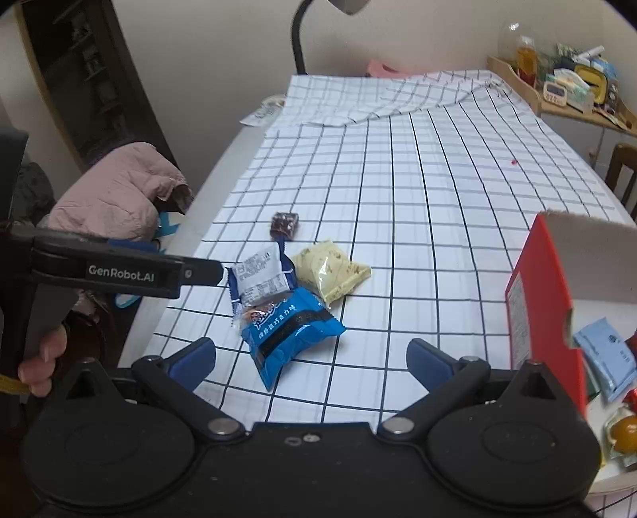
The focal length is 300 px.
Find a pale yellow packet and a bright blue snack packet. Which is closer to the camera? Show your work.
Pale yellow packet: at (323, 267), depth ≈ 28.7 cm
Bright blue snack packet: at (297, 322), depth ≈ 25.4 cm
Comparison: 25.4 < 28.7
Closer to the camera: bright blue snack packet
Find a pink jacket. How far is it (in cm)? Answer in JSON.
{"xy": [109, 202], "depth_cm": 74.7}
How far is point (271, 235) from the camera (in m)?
0.381
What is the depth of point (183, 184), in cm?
94.5
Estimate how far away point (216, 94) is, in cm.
91.4
